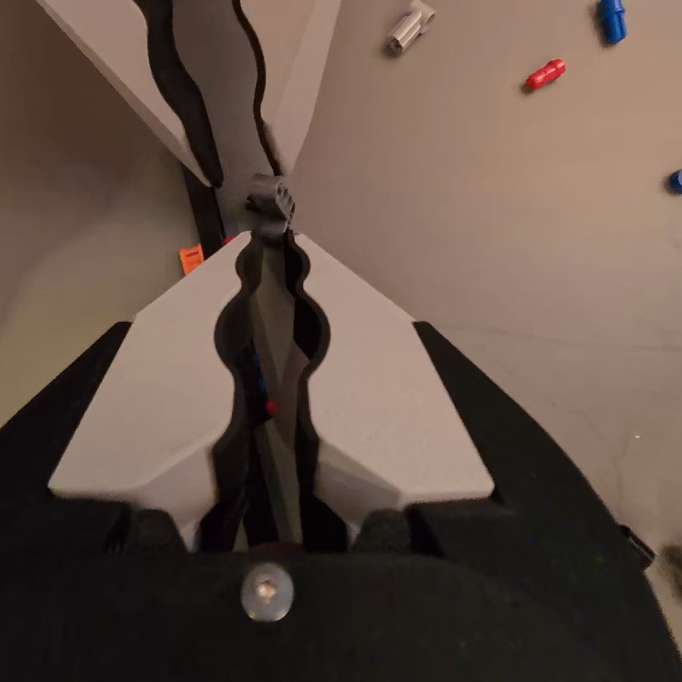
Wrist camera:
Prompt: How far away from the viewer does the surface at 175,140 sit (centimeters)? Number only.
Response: 10.4

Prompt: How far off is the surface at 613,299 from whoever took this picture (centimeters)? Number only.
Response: 15.0

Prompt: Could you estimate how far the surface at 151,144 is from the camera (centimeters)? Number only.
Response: 15.0

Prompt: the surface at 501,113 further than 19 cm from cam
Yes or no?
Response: no

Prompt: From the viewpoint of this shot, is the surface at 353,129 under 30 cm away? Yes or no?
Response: yes

